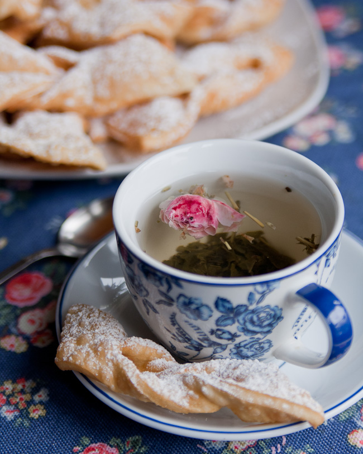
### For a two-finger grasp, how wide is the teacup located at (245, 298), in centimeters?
9.3

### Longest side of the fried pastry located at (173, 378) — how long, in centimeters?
10.6

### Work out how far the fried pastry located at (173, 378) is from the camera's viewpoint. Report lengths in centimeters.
27.6

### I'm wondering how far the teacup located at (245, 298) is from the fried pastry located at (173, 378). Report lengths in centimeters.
4.4

